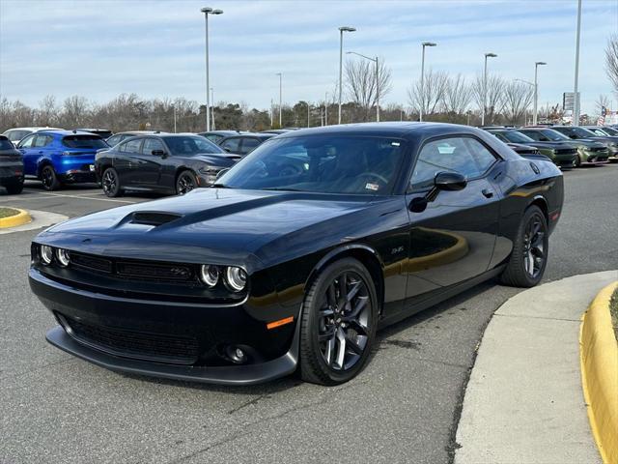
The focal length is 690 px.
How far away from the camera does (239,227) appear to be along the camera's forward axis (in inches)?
149

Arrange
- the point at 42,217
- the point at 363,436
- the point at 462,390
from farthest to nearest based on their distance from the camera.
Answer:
the point at 42,217
the point at 462,390
the point at 363,436

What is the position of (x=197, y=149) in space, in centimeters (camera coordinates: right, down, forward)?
(-250, -185, 1552)

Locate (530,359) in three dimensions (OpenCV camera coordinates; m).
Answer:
(1.40, 0.80, 4.37)

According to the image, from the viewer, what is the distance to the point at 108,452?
321cm

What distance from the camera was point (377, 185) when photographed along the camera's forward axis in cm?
466

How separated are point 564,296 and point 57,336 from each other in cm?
406

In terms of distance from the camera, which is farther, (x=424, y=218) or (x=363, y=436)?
(x=424, y=218)

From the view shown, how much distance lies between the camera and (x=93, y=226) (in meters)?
4.09

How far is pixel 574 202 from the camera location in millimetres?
13523

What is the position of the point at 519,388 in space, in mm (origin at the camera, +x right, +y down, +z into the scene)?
(1192, 885, 3928)

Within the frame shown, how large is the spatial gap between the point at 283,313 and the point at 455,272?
193cm

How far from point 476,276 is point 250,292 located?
263 cm

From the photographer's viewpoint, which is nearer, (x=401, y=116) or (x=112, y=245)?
(x=112, y=245)

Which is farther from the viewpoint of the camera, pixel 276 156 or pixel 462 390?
pixel 276 156

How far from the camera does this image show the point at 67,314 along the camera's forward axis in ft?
13.0

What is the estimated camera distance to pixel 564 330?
493 cm

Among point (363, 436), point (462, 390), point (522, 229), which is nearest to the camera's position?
point (363, 436)

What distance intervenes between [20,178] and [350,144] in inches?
544

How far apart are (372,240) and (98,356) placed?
1.70m

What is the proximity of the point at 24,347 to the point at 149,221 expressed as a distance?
154 cm

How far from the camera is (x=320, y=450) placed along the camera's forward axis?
321cm

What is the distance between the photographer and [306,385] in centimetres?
399
